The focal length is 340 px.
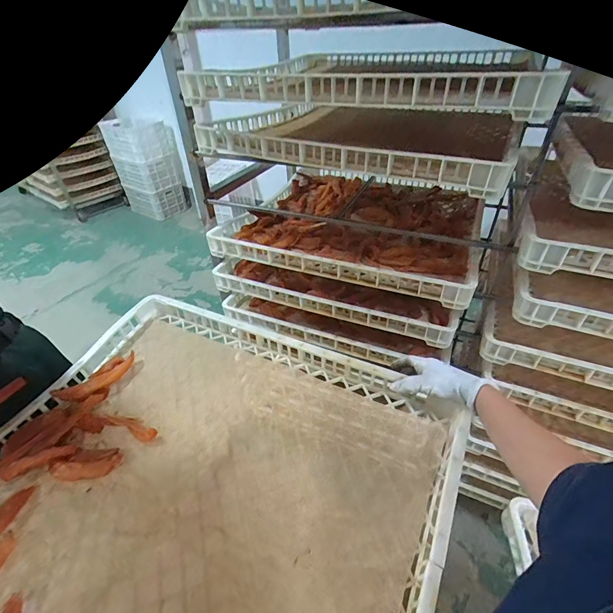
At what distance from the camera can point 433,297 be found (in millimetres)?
756

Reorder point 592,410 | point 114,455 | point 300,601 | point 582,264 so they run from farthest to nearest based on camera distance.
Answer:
point 592,410 → point 582,264 → point 114,455 → point 300,601

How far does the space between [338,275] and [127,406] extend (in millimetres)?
517

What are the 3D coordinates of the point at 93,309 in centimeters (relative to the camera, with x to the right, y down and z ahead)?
(-134.3, 1.8, 216.8)

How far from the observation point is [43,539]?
1.510 feet

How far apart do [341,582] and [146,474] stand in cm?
30.8

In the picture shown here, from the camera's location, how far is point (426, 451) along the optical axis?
519mm

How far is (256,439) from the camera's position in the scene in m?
0.54

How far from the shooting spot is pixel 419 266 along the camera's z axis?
0.82 meters

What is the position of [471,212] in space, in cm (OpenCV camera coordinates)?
(54.8, -31.1, 114.3)

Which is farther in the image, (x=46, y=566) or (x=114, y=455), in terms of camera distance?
(x=114, y=455)

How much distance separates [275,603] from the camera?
407 millimetres

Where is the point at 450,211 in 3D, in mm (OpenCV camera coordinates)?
(464, -306, 1109)

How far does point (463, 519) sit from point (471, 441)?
439 mm

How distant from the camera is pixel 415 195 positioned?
3.799 feet

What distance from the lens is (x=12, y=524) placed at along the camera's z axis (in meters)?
0.48

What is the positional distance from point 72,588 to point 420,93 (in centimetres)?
83.1

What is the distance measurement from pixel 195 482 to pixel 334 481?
7.86 inches

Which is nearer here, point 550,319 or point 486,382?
point 486,382

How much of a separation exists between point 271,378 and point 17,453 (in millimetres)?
421

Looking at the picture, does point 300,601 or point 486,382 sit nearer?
point 300,601

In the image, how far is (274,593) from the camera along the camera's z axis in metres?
0.41

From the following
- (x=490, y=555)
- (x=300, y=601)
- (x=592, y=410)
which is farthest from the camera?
(x=490, y=555)
